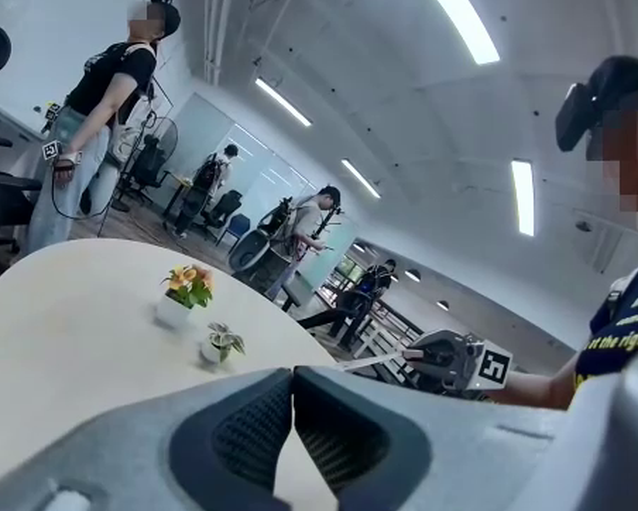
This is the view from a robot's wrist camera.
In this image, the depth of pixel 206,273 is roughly 1.4 ft.
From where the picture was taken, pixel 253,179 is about 14.4 ft away.
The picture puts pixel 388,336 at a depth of 12.9 ft.
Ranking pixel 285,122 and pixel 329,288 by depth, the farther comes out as pixel 329,288.
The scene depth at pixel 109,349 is 0.7 ft.
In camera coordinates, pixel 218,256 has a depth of 11.2 ft.
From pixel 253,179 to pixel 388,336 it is 14.1 ft.
